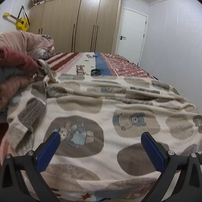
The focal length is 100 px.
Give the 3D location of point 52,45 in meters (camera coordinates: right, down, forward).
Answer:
(-0.584, -0.677, 0.904)

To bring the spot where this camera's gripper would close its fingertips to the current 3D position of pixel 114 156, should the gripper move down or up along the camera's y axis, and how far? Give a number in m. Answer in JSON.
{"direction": "down", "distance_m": 0.045}

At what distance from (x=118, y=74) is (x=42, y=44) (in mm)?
884

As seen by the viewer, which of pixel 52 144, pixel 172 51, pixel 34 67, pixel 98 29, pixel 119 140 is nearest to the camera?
pixel 52 144

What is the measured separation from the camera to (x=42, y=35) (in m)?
0.771

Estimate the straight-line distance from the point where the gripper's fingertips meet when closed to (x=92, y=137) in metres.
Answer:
0.035

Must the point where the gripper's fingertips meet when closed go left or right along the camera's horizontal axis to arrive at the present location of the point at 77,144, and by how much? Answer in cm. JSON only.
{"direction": "left", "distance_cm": 3.7}

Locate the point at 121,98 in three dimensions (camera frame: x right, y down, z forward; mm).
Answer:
(53, -7, 240)

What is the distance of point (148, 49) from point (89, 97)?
279.8 centimetres

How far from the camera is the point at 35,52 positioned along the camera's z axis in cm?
67.3

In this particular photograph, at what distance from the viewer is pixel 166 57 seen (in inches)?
61.56

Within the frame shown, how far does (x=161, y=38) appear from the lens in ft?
5.141

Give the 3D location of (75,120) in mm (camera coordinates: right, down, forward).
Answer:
(-50, 38, 179)

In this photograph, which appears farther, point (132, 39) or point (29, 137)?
point (132, 39)

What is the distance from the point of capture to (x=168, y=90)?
0.384m

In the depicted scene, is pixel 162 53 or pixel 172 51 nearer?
pixel 172 51

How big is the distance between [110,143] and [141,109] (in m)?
0.118

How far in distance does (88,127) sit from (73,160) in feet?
0.216

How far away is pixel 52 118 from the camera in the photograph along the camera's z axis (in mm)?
175

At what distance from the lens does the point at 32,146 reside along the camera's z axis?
0.118 meters

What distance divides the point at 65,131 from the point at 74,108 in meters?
0.063

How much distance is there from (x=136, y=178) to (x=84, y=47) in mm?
2200

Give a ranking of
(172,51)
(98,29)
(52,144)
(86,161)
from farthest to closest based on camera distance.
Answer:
(98,29), (172,51), (86,161), (52,144)

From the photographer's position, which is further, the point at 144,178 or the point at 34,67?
the point at 34,67

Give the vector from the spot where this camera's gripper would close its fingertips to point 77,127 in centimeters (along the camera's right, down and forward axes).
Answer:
(-4.3, 0.8, 3.7)

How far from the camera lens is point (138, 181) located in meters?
0.093

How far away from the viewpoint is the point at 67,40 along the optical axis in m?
1.664
